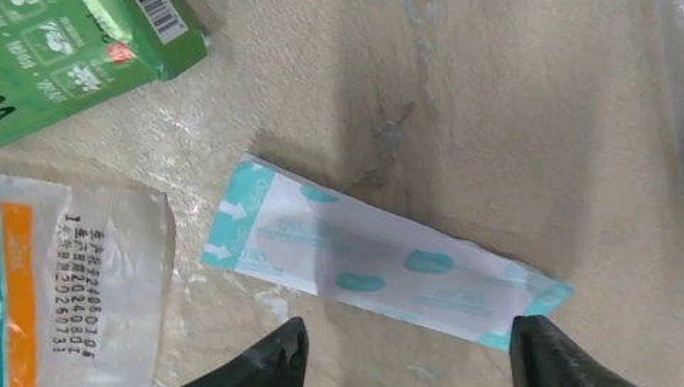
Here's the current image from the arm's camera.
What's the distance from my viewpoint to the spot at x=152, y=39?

0.116 meters

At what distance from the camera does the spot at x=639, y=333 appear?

0.162 meters

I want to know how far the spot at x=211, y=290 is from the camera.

0.165 meters

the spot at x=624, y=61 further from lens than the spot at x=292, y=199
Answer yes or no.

no

